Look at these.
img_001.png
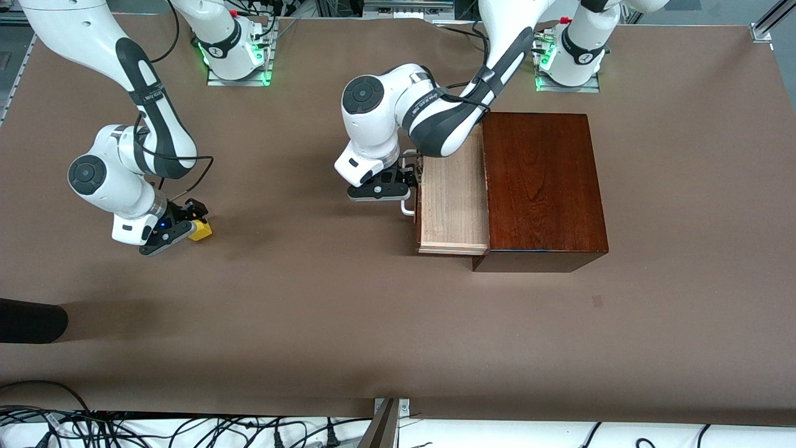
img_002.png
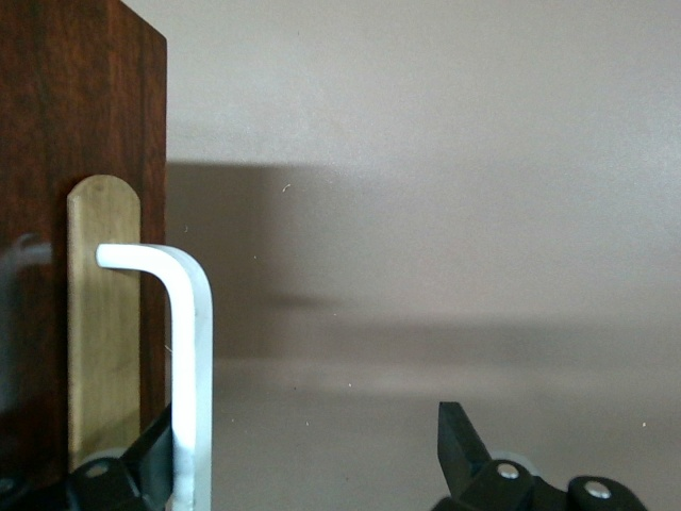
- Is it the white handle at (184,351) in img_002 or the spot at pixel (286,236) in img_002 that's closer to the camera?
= white handle at (184,351) in img_002
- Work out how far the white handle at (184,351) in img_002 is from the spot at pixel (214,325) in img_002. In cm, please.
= 18.8
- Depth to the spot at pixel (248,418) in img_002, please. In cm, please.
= 31.0
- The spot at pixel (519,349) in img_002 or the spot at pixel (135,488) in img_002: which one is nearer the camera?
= spot at pixel (135,488) in img_002
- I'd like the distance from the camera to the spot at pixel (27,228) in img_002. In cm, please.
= 11.8
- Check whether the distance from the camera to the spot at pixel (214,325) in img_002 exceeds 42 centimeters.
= no
